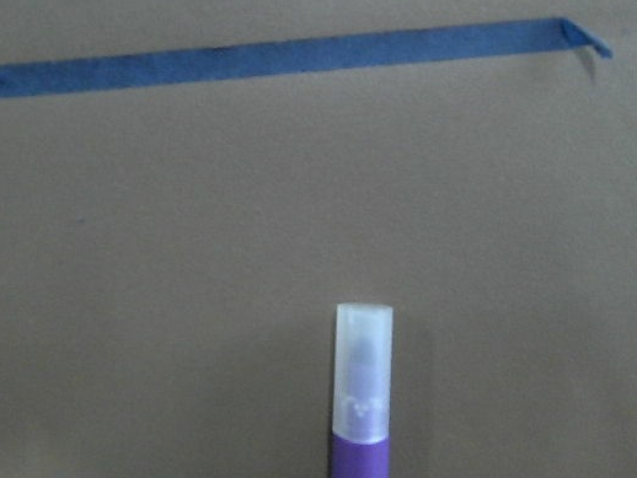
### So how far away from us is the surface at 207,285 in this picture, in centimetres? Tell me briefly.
Somewhere near 16.8 cm.

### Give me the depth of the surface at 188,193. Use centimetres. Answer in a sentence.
The camera is 16.7 cm from the surface at 188,193.

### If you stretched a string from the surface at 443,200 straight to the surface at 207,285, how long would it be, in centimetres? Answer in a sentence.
That's roughly 7.4 cm.

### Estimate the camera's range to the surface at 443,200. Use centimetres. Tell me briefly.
Roughly 17.0 cm.

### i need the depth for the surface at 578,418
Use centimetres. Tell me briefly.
Estimated at 17.3 cm.

